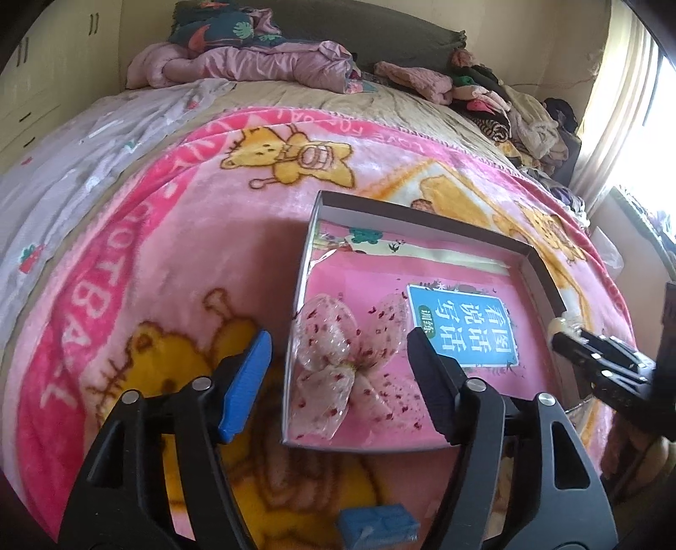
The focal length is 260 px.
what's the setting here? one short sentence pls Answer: It's a bedroom, with things laid out on a bed.
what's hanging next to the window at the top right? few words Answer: a pale curtain
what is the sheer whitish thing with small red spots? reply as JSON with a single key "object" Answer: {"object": "bow"}
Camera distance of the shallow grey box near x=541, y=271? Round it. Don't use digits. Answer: Twenty-seven centimetres
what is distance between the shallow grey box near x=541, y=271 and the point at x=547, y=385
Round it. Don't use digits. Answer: Fifteen centimetres
